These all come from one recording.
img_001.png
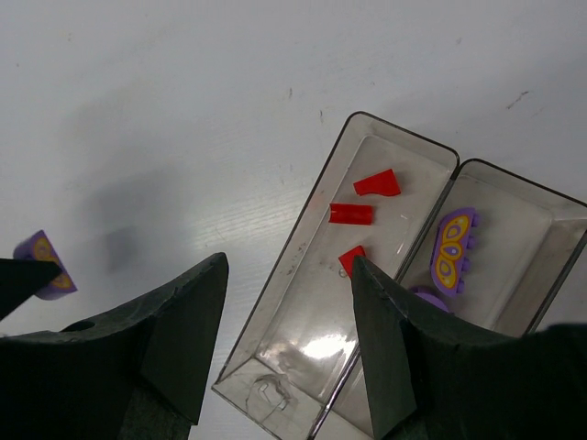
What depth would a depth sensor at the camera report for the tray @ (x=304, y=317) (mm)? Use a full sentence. The image puts the tray @ (x=304, y=317) at a depth of 314 mm.
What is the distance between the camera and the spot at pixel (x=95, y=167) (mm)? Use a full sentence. The spot at pixel (x=95, y=167) sits 385 mm from the camera.
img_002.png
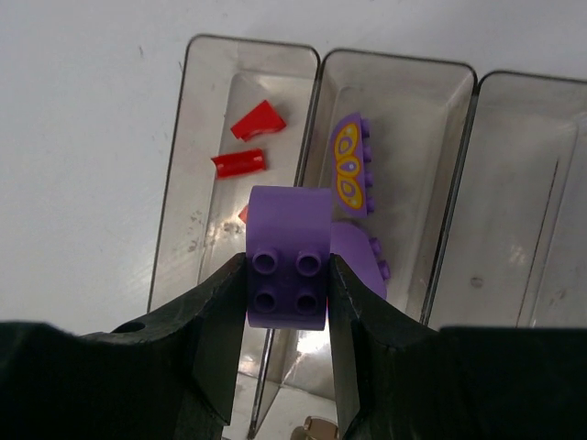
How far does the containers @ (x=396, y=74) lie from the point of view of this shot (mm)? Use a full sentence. The range from the camera to the containers @ (x=396, y=74) is 213 mm.
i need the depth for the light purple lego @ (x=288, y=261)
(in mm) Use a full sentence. The light purple lego @ (x=288, y=261) sits 135 mm from the camera.
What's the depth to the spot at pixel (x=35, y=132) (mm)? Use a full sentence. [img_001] The spot at pixel (x=35, y=132) lies at roughly 411 mm from the camera.
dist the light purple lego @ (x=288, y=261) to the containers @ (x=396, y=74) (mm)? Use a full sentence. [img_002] The distance of the light purple lego @ (x=288, y=261) from the containers @ (x=396, y=74) is about 143 mm.
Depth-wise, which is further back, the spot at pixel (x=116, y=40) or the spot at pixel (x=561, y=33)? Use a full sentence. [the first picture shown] Checking the spot at pixel (x=116, y=40) against the spot at pixel (x=561, y=33), the farther from the camera turns out to be the spot at pixel (x=116, y=40).
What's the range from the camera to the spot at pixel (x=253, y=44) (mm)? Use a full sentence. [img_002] The z-distance from the camera to the spot at pixel (x=253, y=44) is 232 mm.
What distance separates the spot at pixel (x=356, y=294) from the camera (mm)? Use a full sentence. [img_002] The spot at pixel (x=356, y=294) has a depth from the camera of 99 mm.
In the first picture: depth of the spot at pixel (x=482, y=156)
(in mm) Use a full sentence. The spot at pixel (x=482, y=156) has a depth from the camera of 276 mm.
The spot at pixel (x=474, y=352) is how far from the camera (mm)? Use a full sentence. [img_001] The camera is separated from the spot at pixel (x=474, y=352) by 43 mm.
